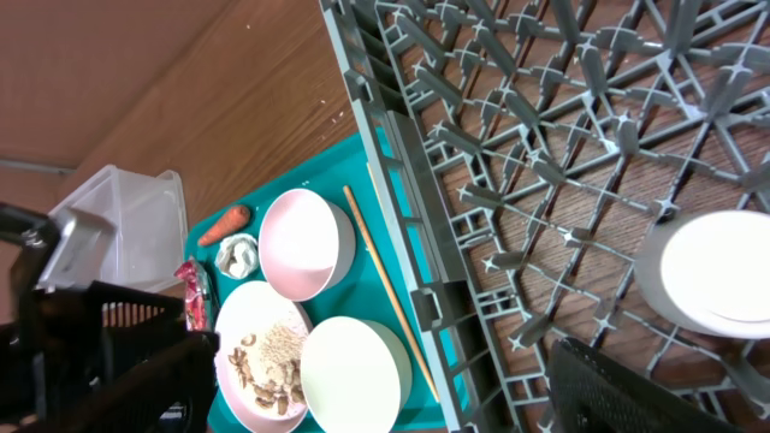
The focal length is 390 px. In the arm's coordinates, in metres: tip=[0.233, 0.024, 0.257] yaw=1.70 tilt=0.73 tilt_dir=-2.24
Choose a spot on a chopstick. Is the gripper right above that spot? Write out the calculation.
Chopstick: at (349, 193)
Spot straight below the gripper: (553, 278)
Error right in the picture ~ -0.211 m
Error up in the picture ~ 0.083 m
Picture right, in the arm's axes = (cos(yaw), sin(yaw)) = (cos(1.70), sin(1.70)) = (-0.129, 0.992)
Picture up, in the arm's axes = (-sin(yaw), cos(yaw)) = (-0.992, -0.129)
Move = error right * picture right + error up * picture up = -0.211 * (-0.129, 0.992) + 0.083 * (-0.992, -0.129) = (-0.055, -0.220) m
New position = tip + move = (0.233, 0.024) + (-0.055, -0.220) = (0.178, -0.196) m
Distance to move = sqrt((-0.055)**2 + (-0.220)**2) = 0.227 m
Lined up (within 0.02 m)? 0.227 >= 0.02, so no
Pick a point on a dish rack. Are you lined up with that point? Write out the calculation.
Dish rack: at (568, 112)
Spot straight below the gripper: (553, 278)
Error right in the picture ~ 0.015 m
Error up in the picture ~ 0.133 m
Picture right, in the arm's axes = (cos(yaw), sin(yaw)) = (cos(1.70), sin(1.70)) = (-0.129, 0.992)
Picture up, in the arm's axes = (-sin(yaw), cos(yaw)) = (-0.992, -0.129)
Move = error right * picture right + error up * picture up = 0.015 * (-0.129, 0.992) + 0.133 * (-0.992, -0.129) = (-0.134, -0.002) m
New position = tip + move = (0.233, 0.024) + (-0.134, -0.002) = (0.099, 0.022) m
Distance to move = sqrt((-0.134)**2 + (-0.002)**2) = 0.134 m
Lined up (within 0.02 m)? 0.134 >= 0.02, so no
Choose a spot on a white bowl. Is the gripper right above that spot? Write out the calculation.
White bowl: at (356, 366)
Spot straight below the gripper: (553, 278)
Error right in the picture ~ -0.174 m
Error up in the picture ~ -0.091 m
Picture right, in the arm's axes = (cos(yaw), sin(yaw)) = (cos(1.70), sin(1.70)) = (-0.129, 0.992)
Picture up, in the arm's axes = (-sin(yaw), cos(yaw)) = (-0.992, -0.129)
Move = error right * picture right + error up * picture up = -0.174 * (-0.129, 0.992) + (-0.091) * (-0.992, -0.129) = (0.113, -0.161) m
New position = tip + move = (0.233, 0.024) + (0.113, -0.161) = (0.346, -0.137) m
Distance to move = sqrt(0.113**2 + (-0.161)**2) = 0.197 m
Lined up (within 0.02 m)? 0.197 >= 0.02, so no
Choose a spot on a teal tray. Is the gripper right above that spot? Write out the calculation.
Teal tray: at (356, 298)
Spot straight below the gripper: (553, 278)
Error right in the picture ~ -0.202 m
Error up in the picture ~ -0.033 m
Picture right, in the arm's axes = (cos(yaw), sin(yaw)) = (cos(1.70), sin(1.70)) = (-0.129, 0.992)
Picture up, in the arm's axes = (-sin(yaw), cos(yaw)) = (-0.992, -0.129)
Move = error right * picture right + error up * picture up = -0.202 * (-0.129, 0.992) + (-0.033) * (-0.992, -0.129) = (0.059, -0.196) m
New position = tip + move = (0.233, 0.024) + (0.059, -0.196) = (0.292, -0.172) m
Distance to move = sqrt(0.059**2 + (-0.196)**2) = 0.205 m
Lined up (within 0.02 m)? 0.205 >= 0.02, so no
